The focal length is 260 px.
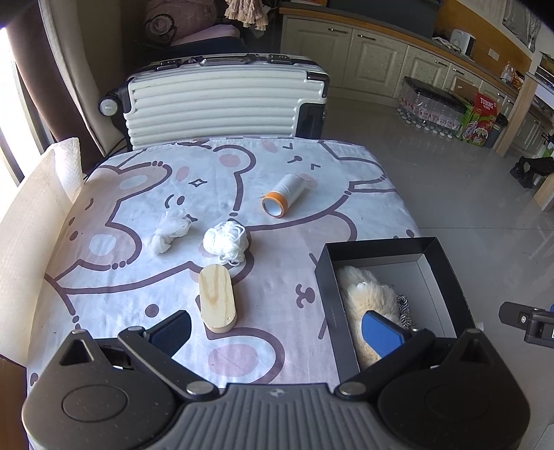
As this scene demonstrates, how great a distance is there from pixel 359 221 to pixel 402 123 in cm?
113.4

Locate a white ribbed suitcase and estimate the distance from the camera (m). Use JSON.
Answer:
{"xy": [222, 99], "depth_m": 0.494}

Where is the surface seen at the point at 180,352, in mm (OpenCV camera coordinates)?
(-121, 128, 297)

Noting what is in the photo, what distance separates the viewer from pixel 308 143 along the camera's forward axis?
1.901 feet

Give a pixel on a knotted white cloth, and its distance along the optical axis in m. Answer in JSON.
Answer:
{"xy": [169, 232], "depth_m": 0.363}

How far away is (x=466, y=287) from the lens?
1.947 ft

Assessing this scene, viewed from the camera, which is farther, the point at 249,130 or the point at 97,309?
the point at 249,130

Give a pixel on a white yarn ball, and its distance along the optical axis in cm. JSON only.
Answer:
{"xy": [227, 240], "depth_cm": 35.2}

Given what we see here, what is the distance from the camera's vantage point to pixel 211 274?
0.341m

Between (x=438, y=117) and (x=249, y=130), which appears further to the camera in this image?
(x=438, y=117)

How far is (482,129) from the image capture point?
113.6cm

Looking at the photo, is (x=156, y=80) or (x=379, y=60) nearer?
(x=156, y=80)

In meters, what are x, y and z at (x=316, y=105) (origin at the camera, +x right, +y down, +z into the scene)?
(0.097, -0.347, 0.532)

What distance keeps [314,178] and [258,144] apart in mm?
164

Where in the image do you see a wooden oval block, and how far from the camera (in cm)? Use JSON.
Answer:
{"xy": [215, 300], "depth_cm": 32.0}

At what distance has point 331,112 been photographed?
1131 mm

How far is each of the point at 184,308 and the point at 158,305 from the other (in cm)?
4.1

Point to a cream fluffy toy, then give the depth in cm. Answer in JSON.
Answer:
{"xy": [371, 298], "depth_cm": 27.9}

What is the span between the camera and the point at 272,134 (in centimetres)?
58.9

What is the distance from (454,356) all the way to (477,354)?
1.7cm

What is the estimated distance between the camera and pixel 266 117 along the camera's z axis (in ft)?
1.801

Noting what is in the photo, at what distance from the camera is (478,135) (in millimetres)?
1176

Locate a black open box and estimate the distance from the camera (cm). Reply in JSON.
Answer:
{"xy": [429, 247], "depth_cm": 37.3}
